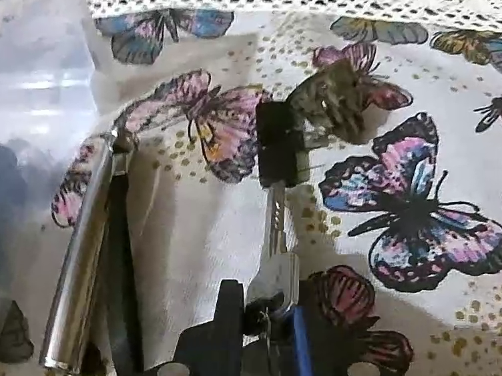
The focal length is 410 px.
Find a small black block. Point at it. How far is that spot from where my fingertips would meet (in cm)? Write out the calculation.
Where the fingertips would meet: pixel (265, 309), depth: about 12.9 cm
Small black block: pixel (275, 147), depth: about 17.1 cm
Forward = object depth - fingertip depth = 17.1 - 12.9 = 4.2 cm
Right of the fingertips: about 0.5 cm
Down from the fingertips: about -5.7 cm
Distance = sqrt(forward^2 + right^2 + down^2) = sqrt(4.2^2 + 0.5^2 + (-5.7)^2) = 7.1 cm
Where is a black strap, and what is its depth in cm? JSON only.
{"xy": [122, 275], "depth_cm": 13.7}
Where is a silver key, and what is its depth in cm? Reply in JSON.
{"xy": [275, 247], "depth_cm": 13.1}
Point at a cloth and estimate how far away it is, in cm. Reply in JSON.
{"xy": [472, 287], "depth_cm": 12.8}
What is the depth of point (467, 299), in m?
0.13
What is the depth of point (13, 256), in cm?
15.1
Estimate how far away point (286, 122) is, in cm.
17.8
